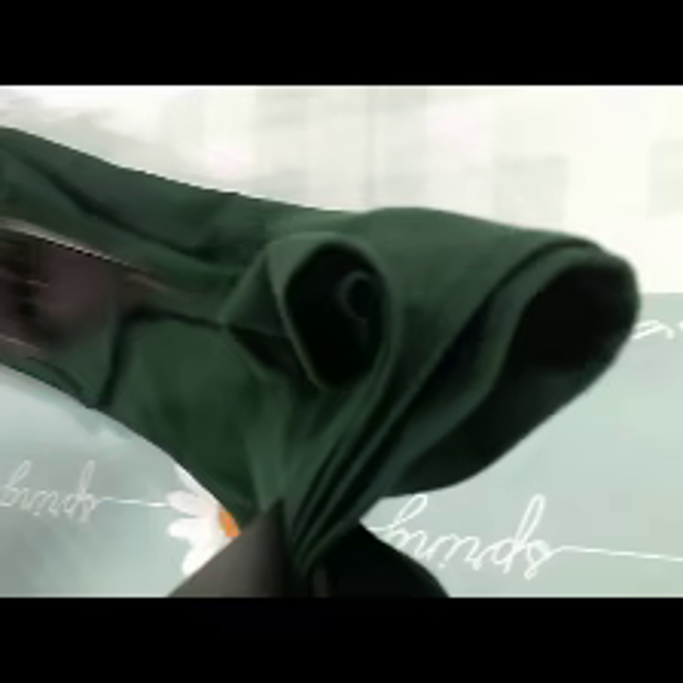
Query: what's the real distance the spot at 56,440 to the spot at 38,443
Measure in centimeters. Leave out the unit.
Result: 1.8
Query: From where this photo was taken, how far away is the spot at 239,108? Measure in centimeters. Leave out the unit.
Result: 47.0
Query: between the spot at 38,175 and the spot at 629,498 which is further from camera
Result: spot at 38,175
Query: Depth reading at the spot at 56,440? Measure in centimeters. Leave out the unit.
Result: 52.6
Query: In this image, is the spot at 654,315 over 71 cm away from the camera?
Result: no
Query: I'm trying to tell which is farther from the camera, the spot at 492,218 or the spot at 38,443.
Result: spot at 38,443
